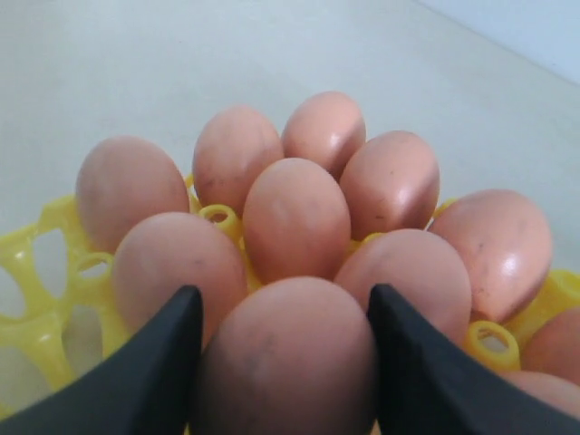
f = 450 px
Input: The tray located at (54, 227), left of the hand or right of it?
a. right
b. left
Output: b
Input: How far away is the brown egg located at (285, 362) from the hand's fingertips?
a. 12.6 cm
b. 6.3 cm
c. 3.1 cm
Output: c
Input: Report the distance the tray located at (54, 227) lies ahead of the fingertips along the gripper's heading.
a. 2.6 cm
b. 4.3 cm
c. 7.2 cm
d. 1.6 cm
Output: c
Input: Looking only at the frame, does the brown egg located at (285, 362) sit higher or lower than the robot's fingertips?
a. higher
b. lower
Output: b
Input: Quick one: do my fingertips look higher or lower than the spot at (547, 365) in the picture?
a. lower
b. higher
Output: b
